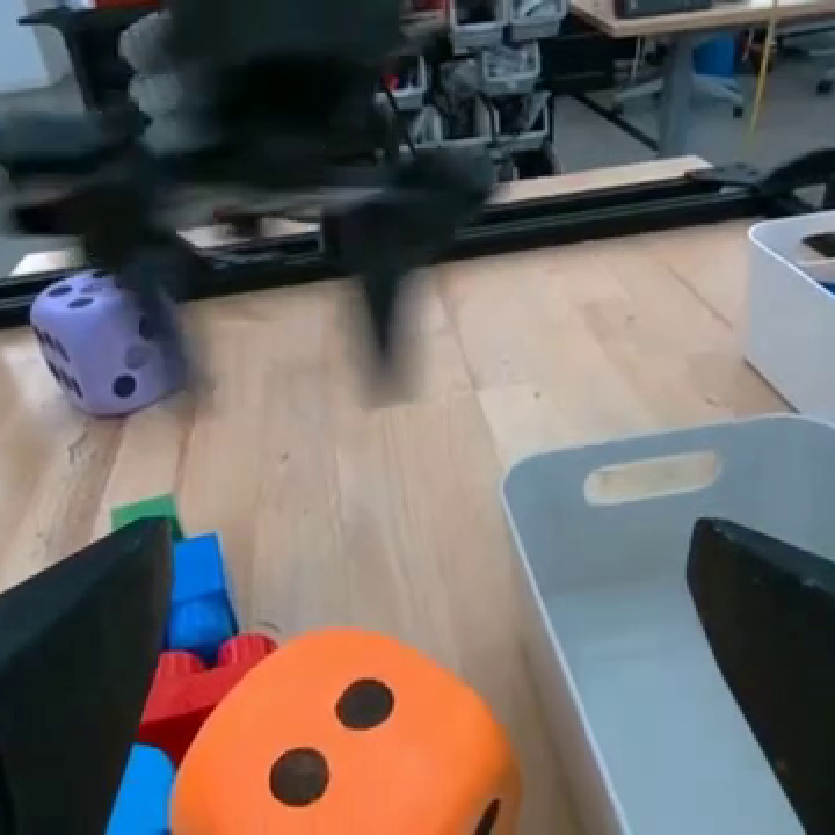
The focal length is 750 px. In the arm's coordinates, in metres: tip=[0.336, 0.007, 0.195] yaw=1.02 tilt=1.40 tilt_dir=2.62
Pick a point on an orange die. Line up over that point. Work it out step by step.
Orange die: at (342, 731)
Going straight down, the gripper lands: below the picture
Offset right in the picture ≈ -0.033 m
Offset up in the picture ≈ 0.052 m
Picture right, in the arm's axes = (cos(yaw), sin(yaw)) = (cos(1.02), sin(1.02)) = (0.523, 0.852)
Picture up, in the arm's axes = (-sin(yaw), cos(yaw)) = (-0.852, 0.523)
Move = offset right · picture right + offset up · picture up = -0.033 · (0.523, 0.852) + 0.052 · (-0.852, 0.523) = (-0.062, -0.001) m
Target = tip + move = (0.336, 0.007) + (-0.062, -0.001) = (0.274, 0.006) m
Length of the move = √((-0.062)² + (-0.001)²) = 0.062 m
Lined up before moving (within 0.02 m)? 0.062 ≥ 0.02, so no
